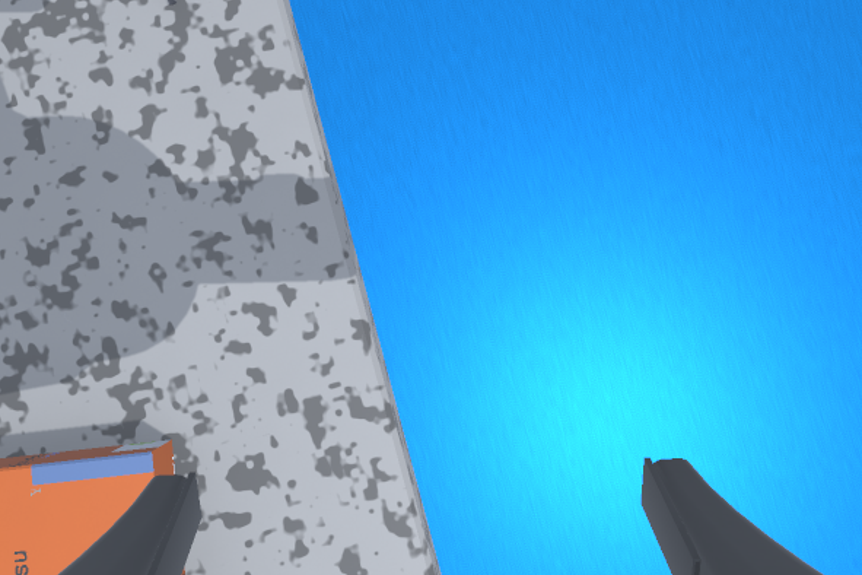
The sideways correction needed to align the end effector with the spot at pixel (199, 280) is 7 cm left.
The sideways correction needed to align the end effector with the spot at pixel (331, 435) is 3 cm left.
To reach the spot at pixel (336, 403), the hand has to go left.
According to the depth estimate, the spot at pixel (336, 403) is 27 cm from the camera.
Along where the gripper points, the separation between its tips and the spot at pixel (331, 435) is 13 cm.
